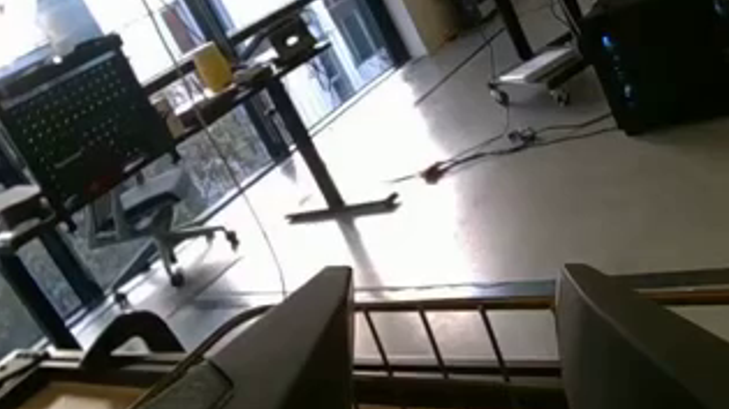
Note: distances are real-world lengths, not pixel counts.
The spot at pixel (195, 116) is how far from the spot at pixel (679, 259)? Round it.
~6 ft
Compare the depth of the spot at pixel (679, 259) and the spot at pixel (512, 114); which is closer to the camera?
the spot at pixel (679, 259)
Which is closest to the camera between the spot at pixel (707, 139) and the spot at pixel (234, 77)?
the spot at pixel (707, 139)
